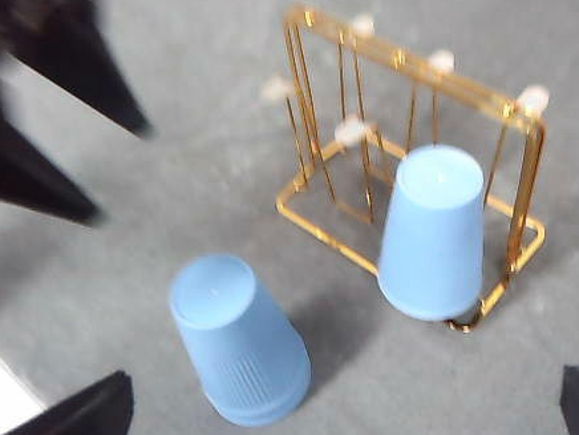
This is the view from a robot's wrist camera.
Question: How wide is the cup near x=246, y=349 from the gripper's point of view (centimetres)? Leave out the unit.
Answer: 6.8

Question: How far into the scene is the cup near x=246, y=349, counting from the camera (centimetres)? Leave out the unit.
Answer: 38.9

